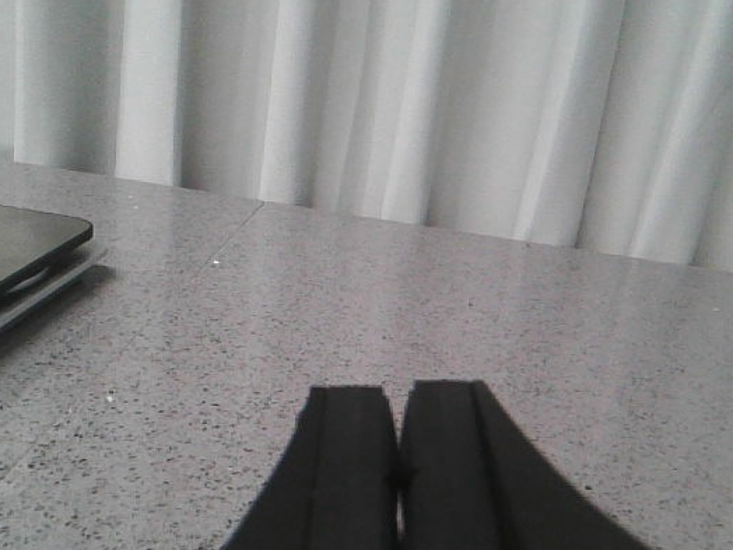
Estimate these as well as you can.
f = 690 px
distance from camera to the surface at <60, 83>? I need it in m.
Approx. 0.703 meters
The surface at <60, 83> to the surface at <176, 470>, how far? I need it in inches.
Approx. 21.5 inches
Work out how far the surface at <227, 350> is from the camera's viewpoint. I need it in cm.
Approx. 39.6 centimeters
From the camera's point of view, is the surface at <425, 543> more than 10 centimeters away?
No
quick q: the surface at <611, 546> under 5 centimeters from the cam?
No
